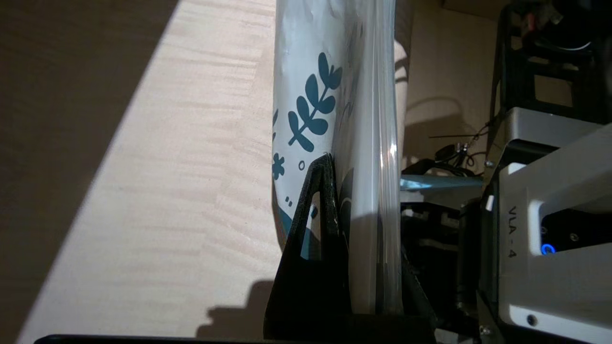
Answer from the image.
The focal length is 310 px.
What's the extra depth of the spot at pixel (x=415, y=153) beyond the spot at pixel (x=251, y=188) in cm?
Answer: About 86.6 cm
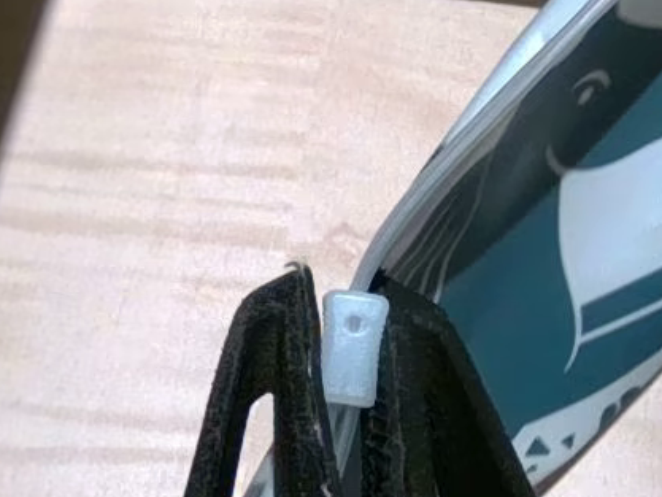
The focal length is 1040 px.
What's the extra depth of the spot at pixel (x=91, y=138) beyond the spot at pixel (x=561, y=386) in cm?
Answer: About 11.0 cm
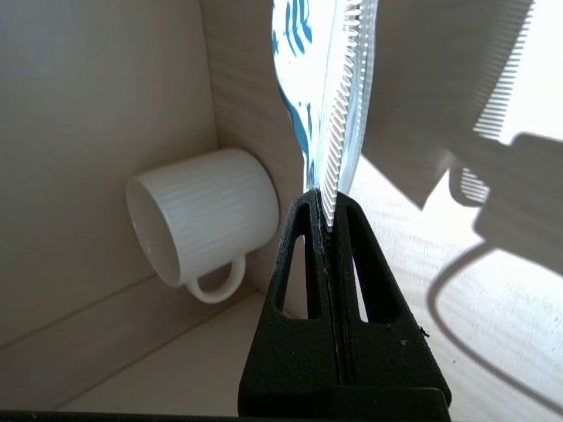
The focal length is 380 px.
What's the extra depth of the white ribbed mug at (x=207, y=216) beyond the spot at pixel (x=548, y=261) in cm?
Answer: About 10.9 cm
